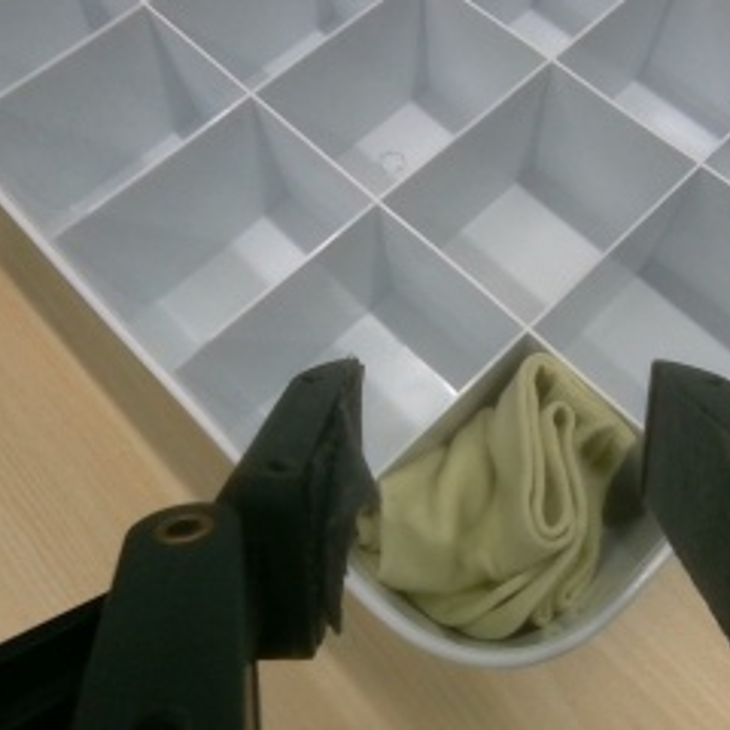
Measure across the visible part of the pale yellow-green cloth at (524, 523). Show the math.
Actual span ~ 5.2 cm
Opposite edges: (447, 446), (587, 586)
Span in pixels = sqrt((587 - 447)**2 + (586 - 446)**2) = 198 px
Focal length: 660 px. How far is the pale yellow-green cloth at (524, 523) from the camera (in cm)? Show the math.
Distance = focal length * actual span / span in pixels = 660 * 5.2 / 198 = 17.3 cm
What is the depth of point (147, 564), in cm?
6.1
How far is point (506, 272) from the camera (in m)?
0.250
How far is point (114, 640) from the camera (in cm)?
5.3
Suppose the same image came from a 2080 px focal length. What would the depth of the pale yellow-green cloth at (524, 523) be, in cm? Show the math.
Distance = focal length * actual span / span in pixels = 2080 * 5.2 / 198 = 54.6 cm
